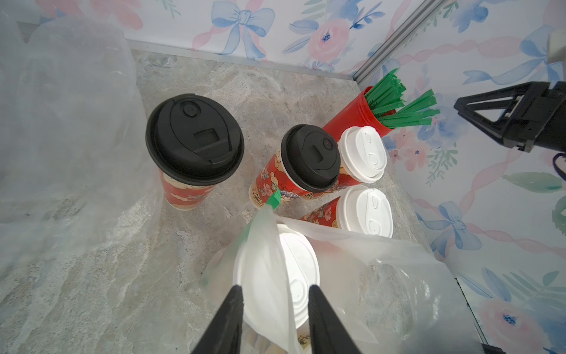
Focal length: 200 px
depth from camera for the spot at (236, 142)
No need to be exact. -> 19 cm
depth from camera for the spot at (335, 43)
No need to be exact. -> 59 cm
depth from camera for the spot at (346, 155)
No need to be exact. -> 29 cm
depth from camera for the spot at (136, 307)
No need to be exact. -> 26 cm
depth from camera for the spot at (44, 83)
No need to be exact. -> 28 cm
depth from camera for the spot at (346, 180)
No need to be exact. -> 32 cm
